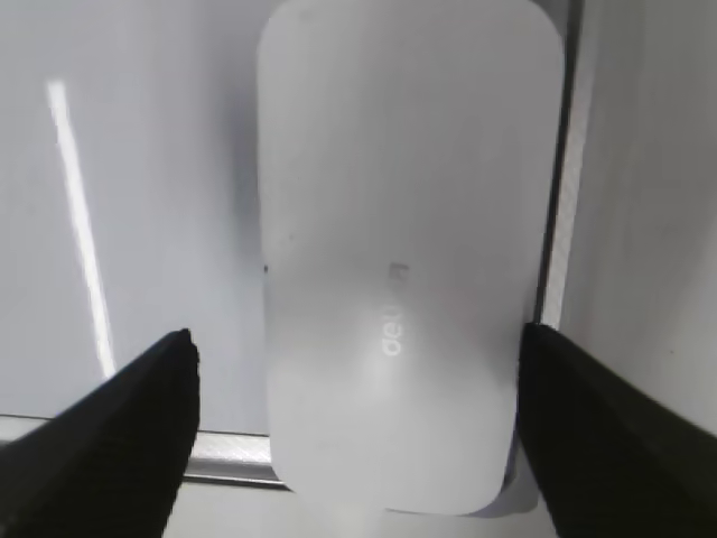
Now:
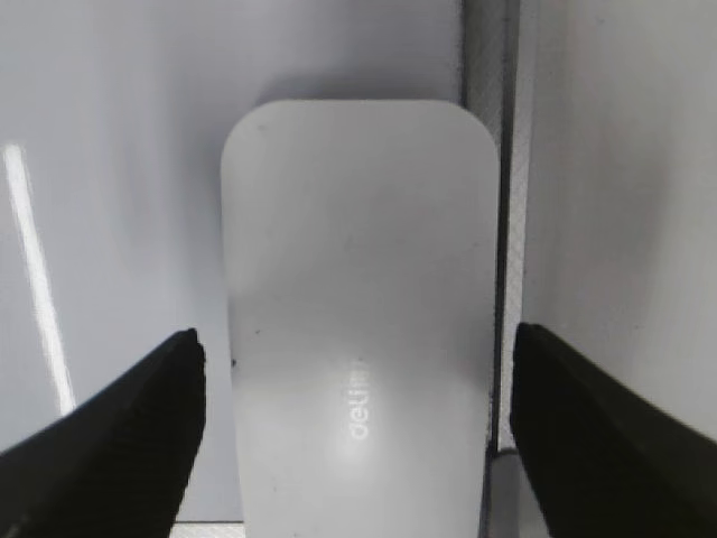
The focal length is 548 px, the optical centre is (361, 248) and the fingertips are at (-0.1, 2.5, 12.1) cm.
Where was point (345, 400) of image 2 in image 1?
[379, 315]
